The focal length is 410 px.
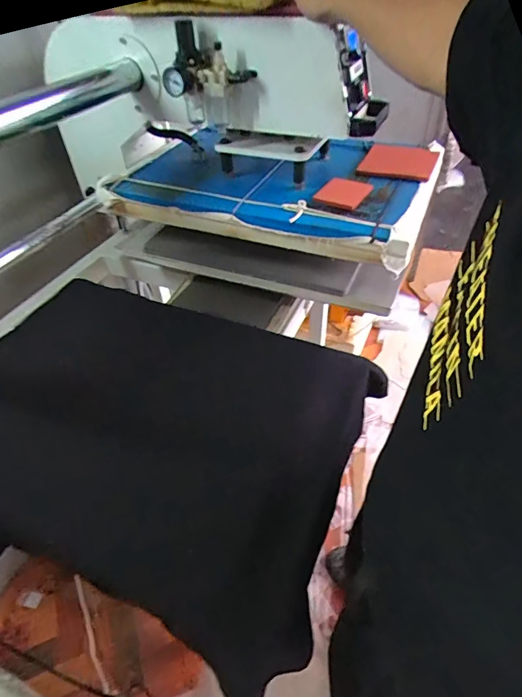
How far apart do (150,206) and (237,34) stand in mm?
313

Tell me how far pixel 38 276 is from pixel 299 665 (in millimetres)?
865

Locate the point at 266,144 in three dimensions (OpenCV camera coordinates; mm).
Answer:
(10, -385, 776)

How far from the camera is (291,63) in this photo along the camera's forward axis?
0.719 metres

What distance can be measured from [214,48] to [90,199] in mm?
437

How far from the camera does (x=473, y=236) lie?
0.353 m

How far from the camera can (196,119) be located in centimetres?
73.6

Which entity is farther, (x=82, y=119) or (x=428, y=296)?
(x=428, y=296)

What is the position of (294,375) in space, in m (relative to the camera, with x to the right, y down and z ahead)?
(0.051, 0.041, 0.633)

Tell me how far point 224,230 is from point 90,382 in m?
0.353

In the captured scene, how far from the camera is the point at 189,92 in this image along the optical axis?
685 mm

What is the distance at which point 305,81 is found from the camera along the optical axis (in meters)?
0.743

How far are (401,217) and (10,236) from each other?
0.851m

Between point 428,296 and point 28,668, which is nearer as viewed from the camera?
point 28,668

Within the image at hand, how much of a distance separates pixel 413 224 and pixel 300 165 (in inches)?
9.63

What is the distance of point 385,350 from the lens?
1832 millimetres

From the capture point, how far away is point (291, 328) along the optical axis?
35.90 inches

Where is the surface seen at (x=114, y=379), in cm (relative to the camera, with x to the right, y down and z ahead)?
(-24.5, 5.3, 68.8)

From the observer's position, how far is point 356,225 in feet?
2.206

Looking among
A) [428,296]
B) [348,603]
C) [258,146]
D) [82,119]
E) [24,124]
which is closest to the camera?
[348,603]

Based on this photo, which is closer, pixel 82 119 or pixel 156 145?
pixel 82 119

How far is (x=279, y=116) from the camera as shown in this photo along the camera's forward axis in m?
0.745

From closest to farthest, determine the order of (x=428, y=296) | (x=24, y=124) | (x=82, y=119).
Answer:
(x=24, y=124) → (x=82, y=119) → (x=428, y=296)
